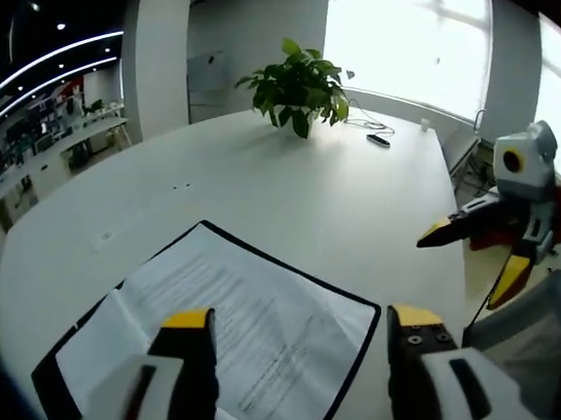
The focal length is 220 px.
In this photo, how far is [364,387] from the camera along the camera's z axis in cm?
15.4

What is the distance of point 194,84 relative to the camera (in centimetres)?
281.5

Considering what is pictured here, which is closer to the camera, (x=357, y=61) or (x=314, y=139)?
(x=314, y=139)

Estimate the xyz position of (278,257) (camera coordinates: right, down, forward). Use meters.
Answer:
(-0.003, 0.068, 0.309)

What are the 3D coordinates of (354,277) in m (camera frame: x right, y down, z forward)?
(0.102, 0.094, 0.276)

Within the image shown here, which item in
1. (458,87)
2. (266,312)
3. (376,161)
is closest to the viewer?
(266,312)

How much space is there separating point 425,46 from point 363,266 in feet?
7.710

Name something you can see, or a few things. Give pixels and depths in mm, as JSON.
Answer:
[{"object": "folder", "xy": [269, 323], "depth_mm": 214}]

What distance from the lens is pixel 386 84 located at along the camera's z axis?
5.751 ft

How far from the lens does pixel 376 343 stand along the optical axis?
195mm

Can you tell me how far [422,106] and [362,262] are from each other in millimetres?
2138

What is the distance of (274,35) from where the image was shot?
196.7cm

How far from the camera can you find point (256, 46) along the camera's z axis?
2.136m

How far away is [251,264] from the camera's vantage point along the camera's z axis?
0.948 ft

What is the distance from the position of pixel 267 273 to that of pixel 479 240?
0.273m

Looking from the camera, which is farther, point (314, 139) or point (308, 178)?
point (314, 139)

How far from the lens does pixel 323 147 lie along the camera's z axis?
0.694m

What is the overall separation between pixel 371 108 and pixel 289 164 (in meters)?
1.857
